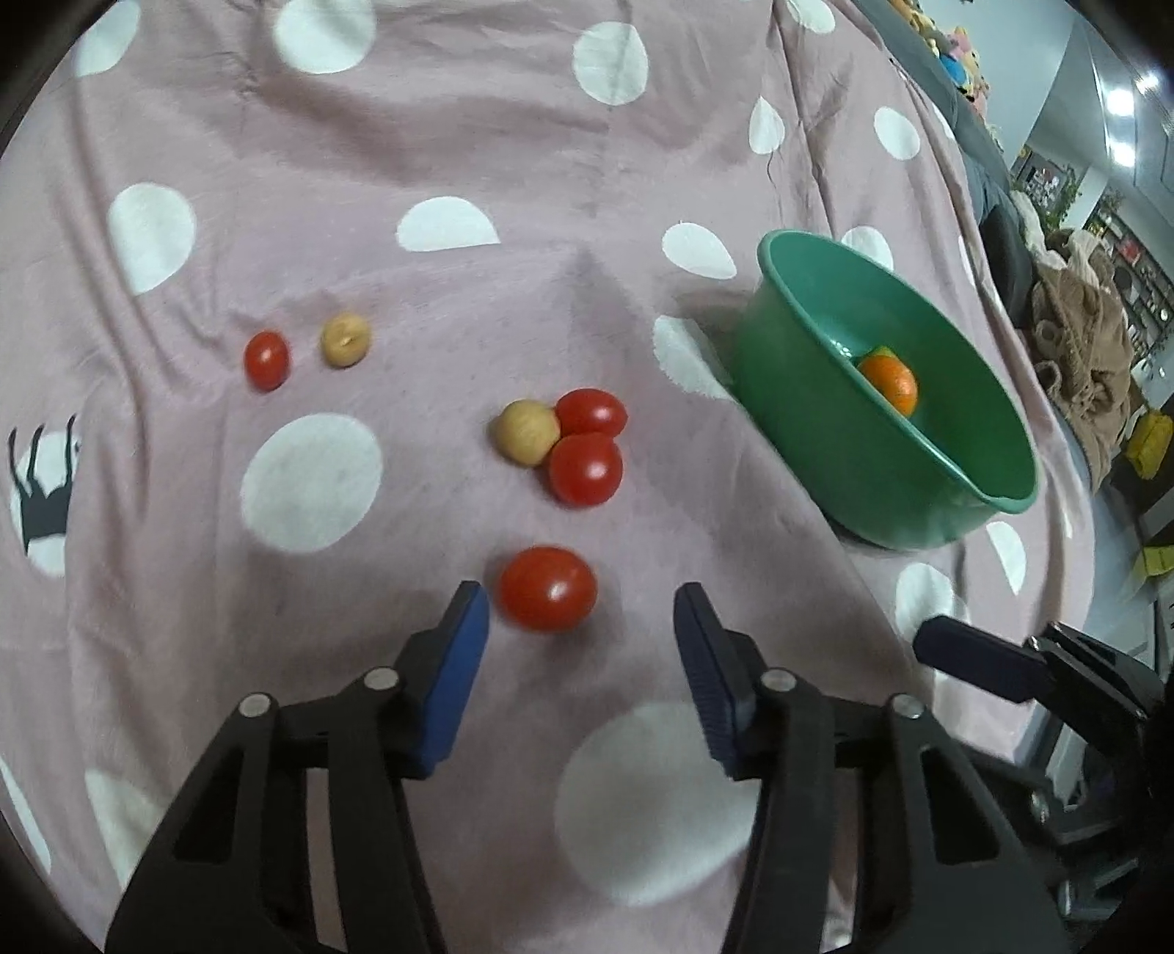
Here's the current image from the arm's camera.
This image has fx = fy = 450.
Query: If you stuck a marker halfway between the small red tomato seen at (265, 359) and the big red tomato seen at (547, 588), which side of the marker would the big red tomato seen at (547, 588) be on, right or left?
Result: right
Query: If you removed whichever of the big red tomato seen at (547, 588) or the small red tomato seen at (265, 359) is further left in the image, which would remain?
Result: the big red tomato
